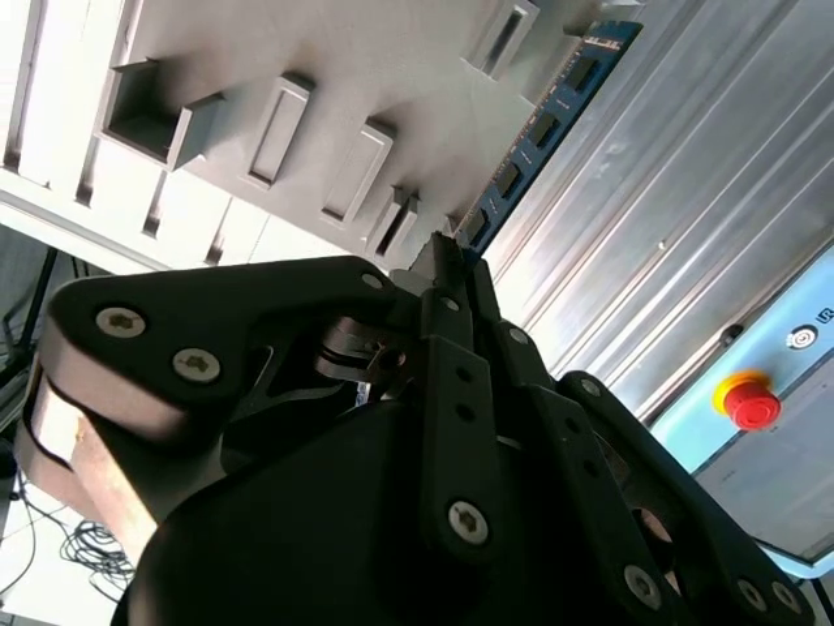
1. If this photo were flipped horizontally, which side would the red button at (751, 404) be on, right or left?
Left.
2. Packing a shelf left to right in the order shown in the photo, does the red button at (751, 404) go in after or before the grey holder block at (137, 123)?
After.
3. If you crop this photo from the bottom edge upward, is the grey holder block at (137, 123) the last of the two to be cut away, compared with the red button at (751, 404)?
Yes.
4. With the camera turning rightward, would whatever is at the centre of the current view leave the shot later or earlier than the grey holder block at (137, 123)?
Later.
